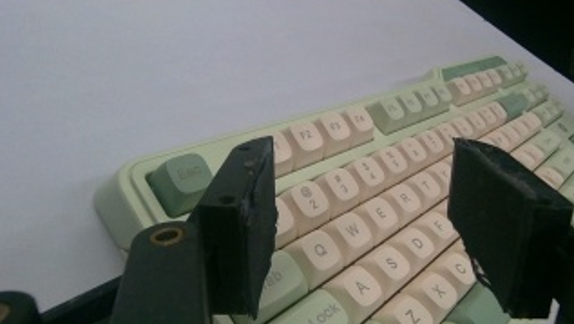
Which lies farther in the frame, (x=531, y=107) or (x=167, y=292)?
(x=531, y=107)

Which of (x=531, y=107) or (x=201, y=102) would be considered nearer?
(x=201, y=102)

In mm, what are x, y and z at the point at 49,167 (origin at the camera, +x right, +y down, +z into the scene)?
(-96, 2, 169)

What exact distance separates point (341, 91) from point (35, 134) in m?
0.185

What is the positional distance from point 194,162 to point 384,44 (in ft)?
0.920

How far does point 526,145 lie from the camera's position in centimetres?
25.3

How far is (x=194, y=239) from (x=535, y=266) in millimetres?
64

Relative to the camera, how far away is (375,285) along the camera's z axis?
0.456ft

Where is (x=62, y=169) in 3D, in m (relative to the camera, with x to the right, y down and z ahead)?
(-0.092, 0.003, 0.170)

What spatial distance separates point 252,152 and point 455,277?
0.106 metres

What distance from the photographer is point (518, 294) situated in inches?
2.85

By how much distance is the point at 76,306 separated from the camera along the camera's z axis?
66 mm

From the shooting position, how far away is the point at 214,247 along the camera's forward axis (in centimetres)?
7.7

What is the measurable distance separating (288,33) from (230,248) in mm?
270

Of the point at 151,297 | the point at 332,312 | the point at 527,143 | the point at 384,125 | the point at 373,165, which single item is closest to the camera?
the point at 151,297

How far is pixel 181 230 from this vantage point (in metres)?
0.075

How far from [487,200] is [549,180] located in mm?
190

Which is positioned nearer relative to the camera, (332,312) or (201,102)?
(332,312)

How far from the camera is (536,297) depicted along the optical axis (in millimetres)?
72

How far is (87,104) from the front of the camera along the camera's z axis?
199 millimetres

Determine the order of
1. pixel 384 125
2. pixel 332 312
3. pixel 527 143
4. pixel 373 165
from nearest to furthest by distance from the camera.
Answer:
pixel 332 312, pixel 373 165, pixel 384 125, pixel 527 143

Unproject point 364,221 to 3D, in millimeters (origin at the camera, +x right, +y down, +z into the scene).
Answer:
(32, 24, 159)

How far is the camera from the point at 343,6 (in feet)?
1.304
